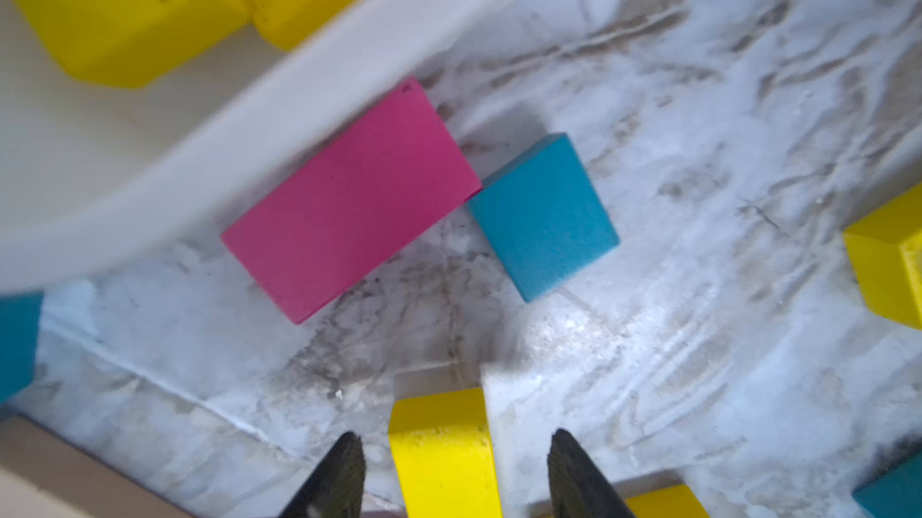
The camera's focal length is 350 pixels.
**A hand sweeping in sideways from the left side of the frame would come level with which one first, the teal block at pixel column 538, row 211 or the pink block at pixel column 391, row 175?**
the pink block

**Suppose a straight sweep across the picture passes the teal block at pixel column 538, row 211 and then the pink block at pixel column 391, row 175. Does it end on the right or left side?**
left

